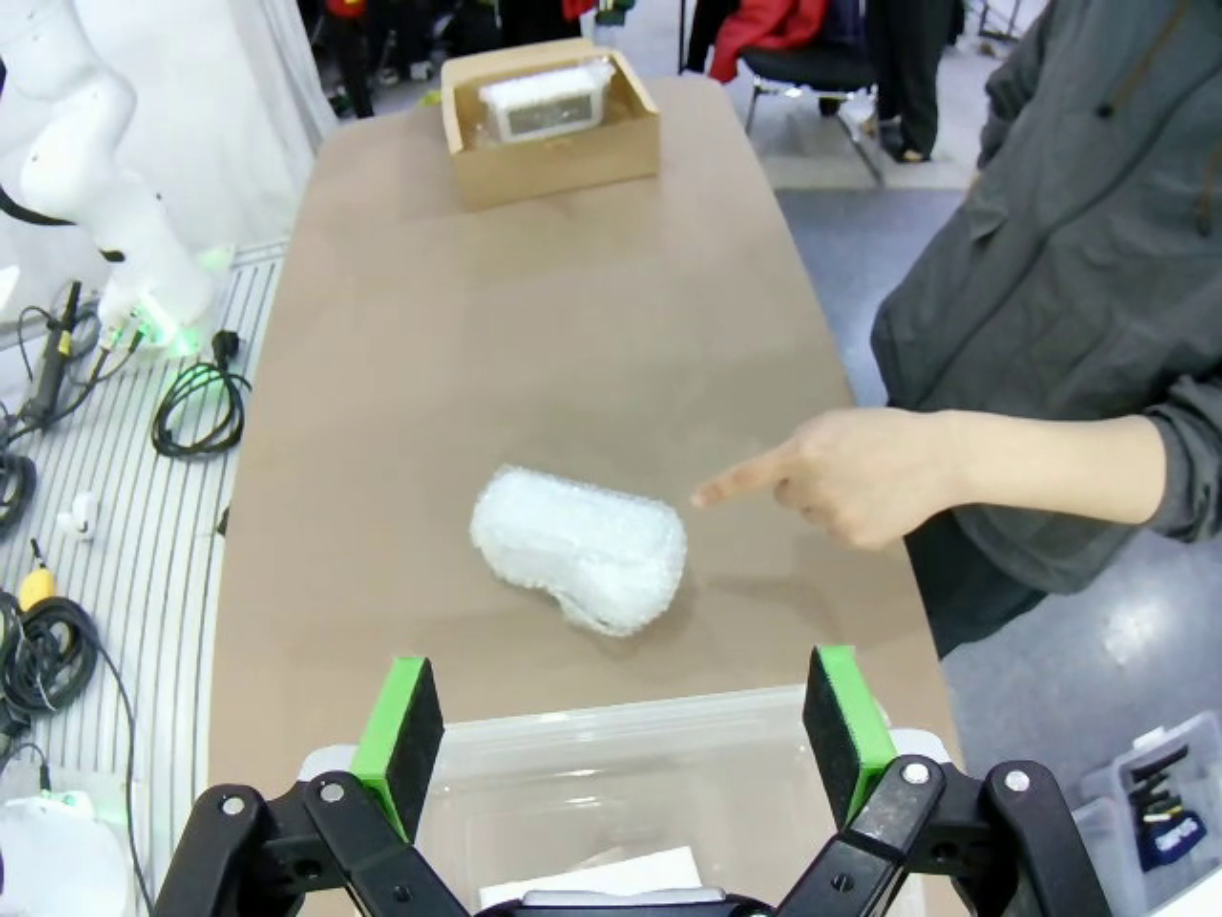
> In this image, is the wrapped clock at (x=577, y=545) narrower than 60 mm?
Nope.
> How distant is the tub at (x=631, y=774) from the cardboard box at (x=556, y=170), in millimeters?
It's about 643 mm.
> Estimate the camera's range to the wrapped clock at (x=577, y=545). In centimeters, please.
Close to 47.0 cm.
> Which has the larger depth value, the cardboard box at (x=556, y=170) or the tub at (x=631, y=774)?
The farther one is the cardboard box.
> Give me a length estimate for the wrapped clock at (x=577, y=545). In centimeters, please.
Roughly 15.4 cm at its longest.
